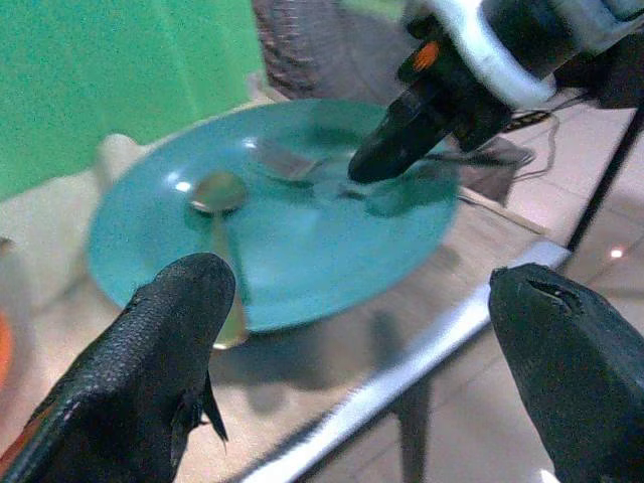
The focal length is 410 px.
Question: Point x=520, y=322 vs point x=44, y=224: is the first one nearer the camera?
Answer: Yes.

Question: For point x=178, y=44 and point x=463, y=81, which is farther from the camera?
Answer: point x=178, y=44

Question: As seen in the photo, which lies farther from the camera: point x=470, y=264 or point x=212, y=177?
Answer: point x=212, y=177

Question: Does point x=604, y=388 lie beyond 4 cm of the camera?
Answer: Yes.

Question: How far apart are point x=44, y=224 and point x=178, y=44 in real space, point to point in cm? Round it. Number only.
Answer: 18

